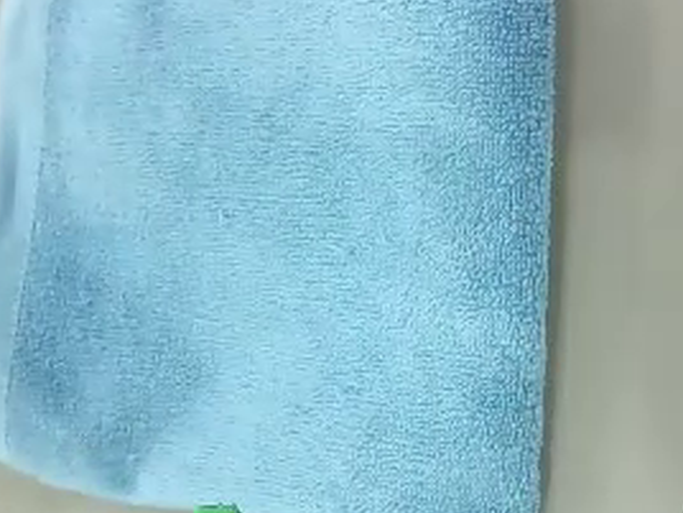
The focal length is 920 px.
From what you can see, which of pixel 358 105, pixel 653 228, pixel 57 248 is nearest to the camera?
pixel 653 228

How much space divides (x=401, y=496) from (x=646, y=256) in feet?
0.34

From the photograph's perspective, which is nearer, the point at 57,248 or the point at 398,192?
the point at 398,192

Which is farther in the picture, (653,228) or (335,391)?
(335,391)

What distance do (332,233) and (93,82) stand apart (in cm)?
9.2

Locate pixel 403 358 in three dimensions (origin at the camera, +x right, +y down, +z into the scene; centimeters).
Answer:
(1.8, 2.9, 26.5)

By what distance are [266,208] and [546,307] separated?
87 mm

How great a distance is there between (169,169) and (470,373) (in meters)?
0.11

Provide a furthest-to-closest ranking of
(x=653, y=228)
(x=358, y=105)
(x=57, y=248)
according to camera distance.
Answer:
1. (x=57, y=248)
2. (x=358, y=105)
3. (x=653, y=228)

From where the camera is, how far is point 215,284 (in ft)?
0.93

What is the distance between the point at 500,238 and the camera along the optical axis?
248 millimetres

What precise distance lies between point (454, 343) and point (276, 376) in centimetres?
5.8

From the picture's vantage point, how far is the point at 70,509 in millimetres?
325

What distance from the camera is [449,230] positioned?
0.25 meters

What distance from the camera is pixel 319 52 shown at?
10.11 inches

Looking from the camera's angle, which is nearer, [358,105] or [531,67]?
[531,67]

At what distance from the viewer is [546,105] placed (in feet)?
0.77

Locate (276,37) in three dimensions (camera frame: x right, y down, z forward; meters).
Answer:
(-0.019, -0.063, 0.260)

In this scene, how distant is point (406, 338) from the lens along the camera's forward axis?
10.38 inches

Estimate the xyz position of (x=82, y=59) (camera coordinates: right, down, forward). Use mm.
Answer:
(-83, -63, 284)

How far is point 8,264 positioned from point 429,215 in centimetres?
13.8

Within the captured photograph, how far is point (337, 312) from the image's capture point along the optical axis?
270mm

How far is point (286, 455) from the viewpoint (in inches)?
11.17
